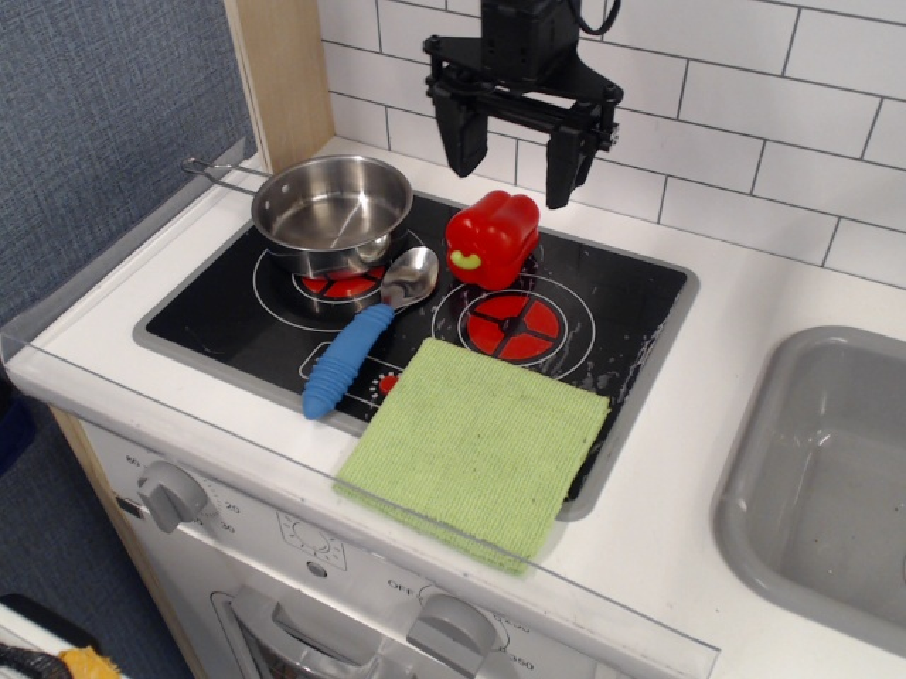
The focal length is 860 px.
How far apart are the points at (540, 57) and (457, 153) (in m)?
0.075
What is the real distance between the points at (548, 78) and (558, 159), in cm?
3.7
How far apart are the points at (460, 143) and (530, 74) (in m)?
0.064
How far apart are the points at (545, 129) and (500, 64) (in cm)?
3.9
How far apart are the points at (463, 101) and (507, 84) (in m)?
0.037
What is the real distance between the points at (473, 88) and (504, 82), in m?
0.033
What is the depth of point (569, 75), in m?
0.393
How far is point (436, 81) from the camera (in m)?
0.420
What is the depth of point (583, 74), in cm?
39.3
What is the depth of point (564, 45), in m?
0.399
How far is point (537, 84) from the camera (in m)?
0.389
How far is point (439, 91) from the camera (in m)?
0.417
